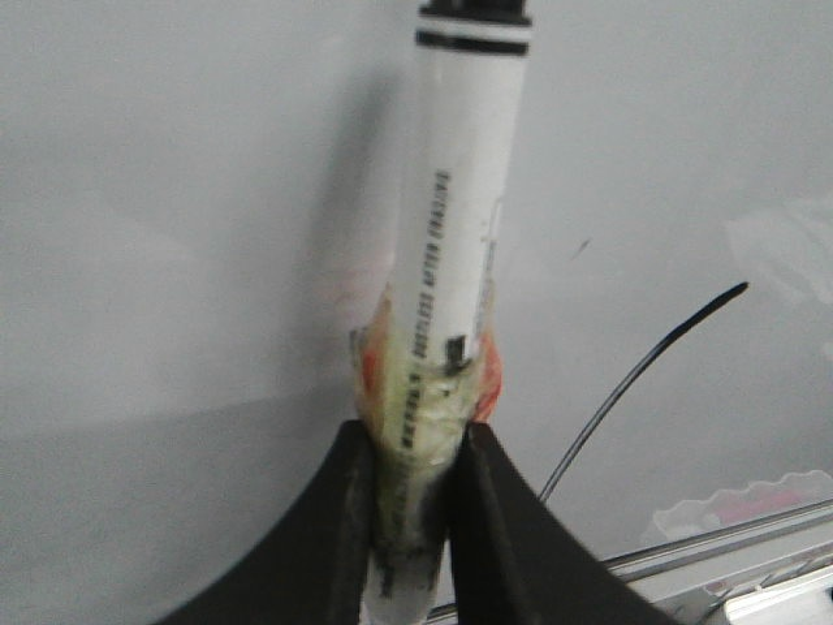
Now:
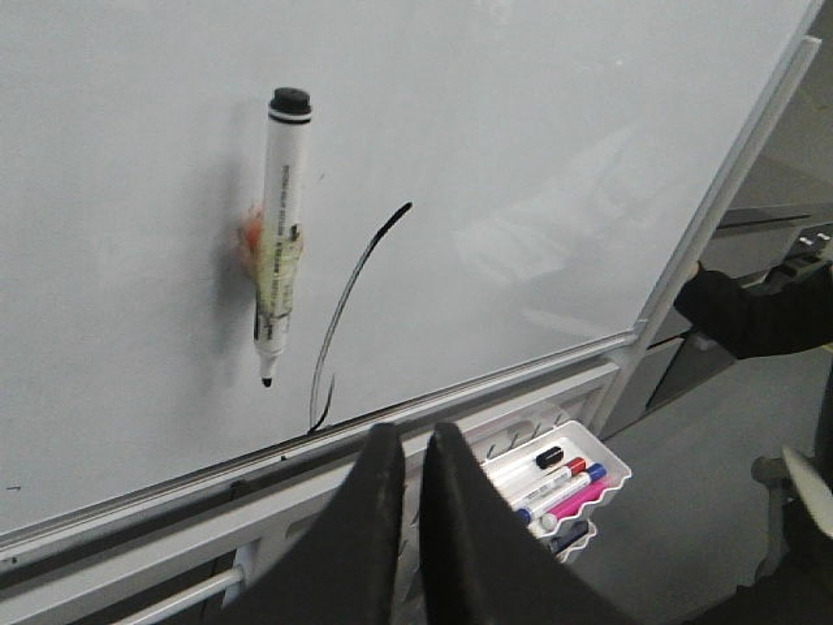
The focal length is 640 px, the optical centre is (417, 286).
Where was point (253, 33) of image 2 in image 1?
out of view
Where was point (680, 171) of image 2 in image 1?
out of view
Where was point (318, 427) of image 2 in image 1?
hidden
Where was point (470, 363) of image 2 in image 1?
[756, 493]
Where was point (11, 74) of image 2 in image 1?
out of view
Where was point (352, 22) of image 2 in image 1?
out of view
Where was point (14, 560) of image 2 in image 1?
out of view
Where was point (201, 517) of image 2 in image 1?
out of view
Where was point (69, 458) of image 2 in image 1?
out of view
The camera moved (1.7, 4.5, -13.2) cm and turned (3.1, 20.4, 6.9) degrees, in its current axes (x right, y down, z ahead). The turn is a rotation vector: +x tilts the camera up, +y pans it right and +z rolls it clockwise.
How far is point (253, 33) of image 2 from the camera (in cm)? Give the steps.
Match in image 1: out of view, so can't triangulate
Depth by eye ~ 22.4 cm
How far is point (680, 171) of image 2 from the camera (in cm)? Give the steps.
Match in image 1: out of view, so can't triangulate
Depth by eye ~ 53.7 cm
